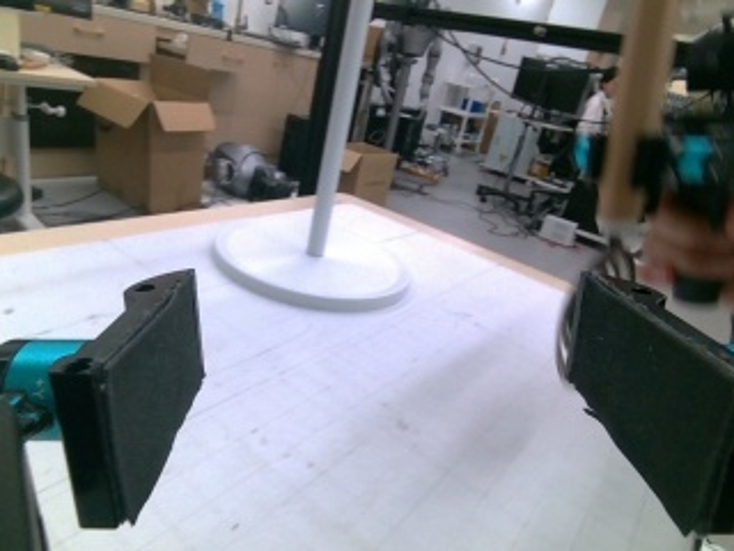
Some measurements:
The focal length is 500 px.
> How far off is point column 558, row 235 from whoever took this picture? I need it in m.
3.202
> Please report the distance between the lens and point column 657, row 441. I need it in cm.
7.6
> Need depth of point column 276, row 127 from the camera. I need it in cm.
314.0
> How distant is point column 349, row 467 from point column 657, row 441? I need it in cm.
21.9
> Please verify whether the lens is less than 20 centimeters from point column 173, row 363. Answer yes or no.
Yes
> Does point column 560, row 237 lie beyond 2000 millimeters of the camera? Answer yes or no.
Yes
